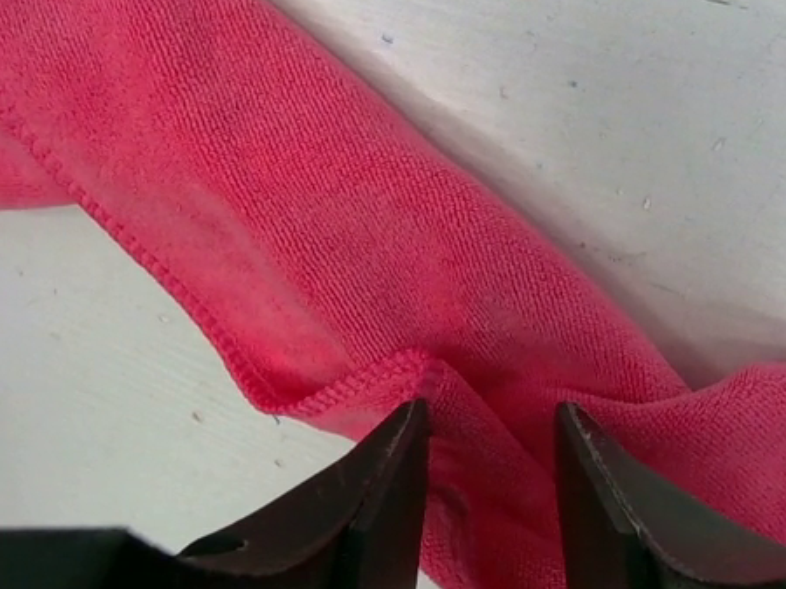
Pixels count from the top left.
### hmm, the red towel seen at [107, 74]... left of my hand or right? Answer in a sentence.
The lateral correction needed for the red towel is to the left.

### find the forward offset of the red towel from the fingertips along the approach axis
(in centimetres) Answer in a sentence.
The axial distance from the jaws to the red towel is 5.9 centimetres.

